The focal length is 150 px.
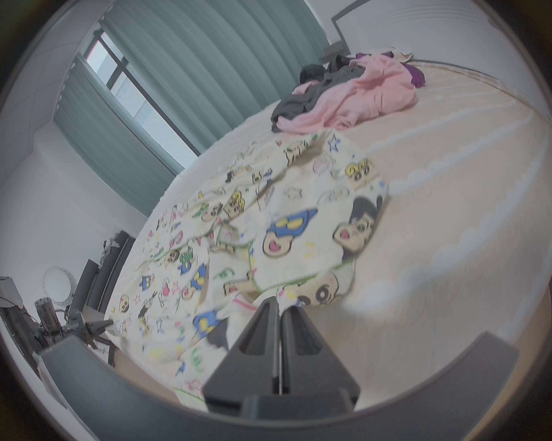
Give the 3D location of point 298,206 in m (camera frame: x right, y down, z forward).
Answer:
(0.028, -0.015, 0.172)

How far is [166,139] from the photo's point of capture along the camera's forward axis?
1.400 m

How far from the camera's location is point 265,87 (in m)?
1.117

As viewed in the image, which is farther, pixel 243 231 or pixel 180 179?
pixel 180 179

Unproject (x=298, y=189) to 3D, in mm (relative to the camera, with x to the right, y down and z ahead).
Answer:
(31, -40, 189)

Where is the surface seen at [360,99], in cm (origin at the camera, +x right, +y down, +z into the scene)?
(15.1, -21.3, 19.4)

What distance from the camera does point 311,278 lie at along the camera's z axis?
97mm

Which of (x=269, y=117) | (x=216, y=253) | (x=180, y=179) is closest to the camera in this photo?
(x=216, y=253)

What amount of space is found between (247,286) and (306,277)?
48 millimetres

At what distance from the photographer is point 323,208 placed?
0.118m

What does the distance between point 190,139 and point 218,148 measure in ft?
3.177

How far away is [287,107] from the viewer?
0.347 metres

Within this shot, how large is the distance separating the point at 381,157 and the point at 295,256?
6.24 inches

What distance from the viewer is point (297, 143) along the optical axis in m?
0.215

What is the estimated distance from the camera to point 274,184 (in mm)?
216

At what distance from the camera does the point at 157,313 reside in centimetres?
18.3

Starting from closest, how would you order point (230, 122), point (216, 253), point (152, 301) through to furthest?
point (216, 253) < point (152, 301) < point (230, 122)

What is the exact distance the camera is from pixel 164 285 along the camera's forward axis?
0.726 ft

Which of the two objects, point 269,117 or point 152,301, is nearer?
point 152,301

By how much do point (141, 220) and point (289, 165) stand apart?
2782 mm

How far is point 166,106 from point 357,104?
1816 mm

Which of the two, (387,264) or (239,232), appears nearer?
(387,264)

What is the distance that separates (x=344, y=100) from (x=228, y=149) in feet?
1.799
